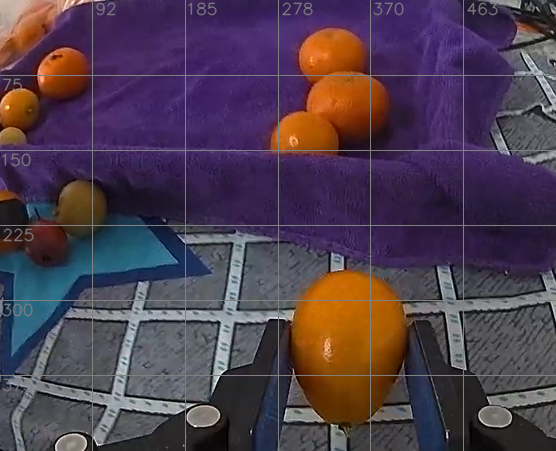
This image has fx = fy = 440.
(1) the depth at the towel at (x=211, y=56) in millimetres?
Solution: 300 millimetres
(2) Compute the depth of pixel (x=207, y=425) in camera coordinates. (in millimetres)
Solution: 75 millimetres
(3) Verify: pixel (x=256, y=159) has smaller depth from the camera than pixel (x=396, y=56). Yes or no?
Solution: yes
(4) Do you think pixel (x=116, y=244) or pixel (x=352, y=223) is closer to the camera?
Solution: pixel (x=352, y=223)
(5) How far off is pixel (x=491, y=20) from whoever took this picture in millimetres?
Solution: 265 millimetres
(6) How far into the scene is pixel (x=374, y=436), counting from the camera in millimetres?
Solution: 131 millimetres
